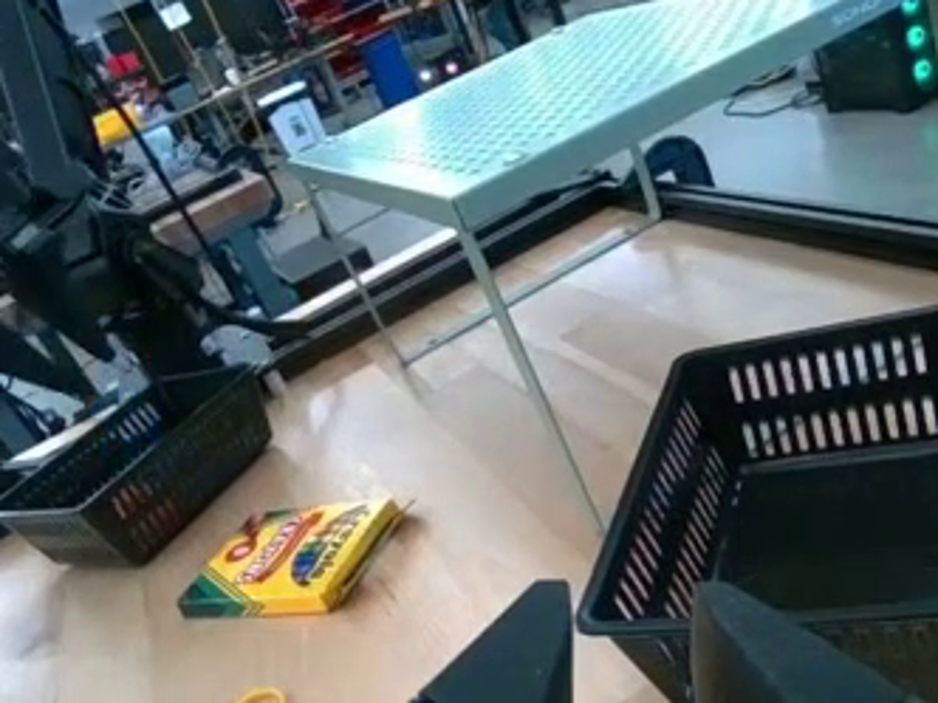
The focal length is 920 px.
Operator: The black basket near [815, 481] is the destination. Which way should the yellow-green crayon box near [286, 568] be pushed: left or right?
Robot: Right
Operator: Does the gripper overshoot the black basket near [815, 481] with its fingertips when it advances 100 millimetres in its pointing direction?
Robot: Nope
